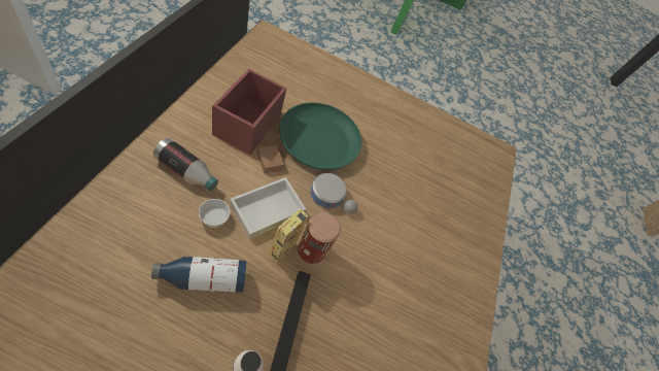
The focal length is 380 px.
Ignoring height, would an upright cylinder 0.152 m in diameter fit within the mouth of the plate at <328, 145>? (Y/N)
Y
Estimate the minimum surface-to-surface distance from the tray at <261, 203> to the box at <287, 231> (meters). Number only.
0.035
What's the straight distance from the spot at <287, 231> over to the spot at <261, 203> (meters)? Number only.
0.189
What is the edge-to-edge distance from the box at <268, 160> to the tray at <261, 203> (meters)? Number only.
0.037
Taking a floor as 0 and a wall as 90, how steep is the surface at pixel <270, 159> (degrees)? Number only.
0
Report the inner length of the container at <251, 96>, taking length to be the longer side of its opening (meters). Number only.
0.146
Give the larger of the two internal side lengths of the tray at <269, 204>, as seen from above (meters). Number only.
0.130
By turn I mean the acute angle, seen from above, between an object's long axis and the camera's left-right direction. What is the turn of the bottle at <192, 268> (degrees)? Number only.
2
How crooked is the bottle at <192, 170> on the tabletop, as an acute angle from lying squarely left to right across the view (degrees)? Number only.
32
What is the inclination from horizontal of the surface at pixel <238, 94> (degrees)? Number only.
90
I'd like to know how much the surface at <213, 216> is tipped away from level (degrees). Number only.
0
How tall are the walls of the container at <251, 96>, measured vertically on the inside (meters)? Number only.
0.097
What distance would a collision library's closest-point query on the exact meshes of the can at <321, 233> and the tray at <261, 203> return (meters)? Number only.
0.052
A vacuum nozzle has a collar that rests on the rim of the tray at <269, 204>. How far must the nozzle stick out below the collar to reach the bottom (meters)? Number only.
0.021
